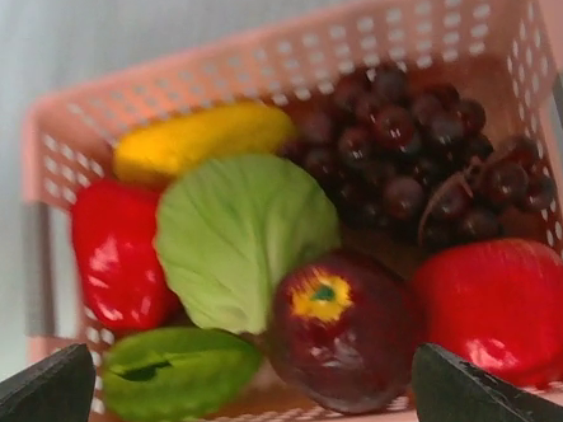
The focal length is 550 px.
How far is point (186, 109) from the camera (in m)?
0.343
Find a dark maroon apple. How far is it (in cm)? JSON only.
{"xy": [345, 332], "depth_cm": 21.1}
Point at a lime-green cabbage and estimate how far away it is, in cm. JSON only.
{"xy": [247, 211], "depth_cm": 26.4}
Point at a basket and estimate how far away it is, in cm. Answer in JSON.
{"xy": [483, 36], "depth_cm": 30.1}
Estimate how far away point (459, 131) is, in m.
0.268
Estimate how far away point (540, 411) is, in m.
0.095
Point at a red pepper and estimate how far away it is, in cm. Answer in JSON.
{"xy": [131, 300], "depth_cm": 32.1}
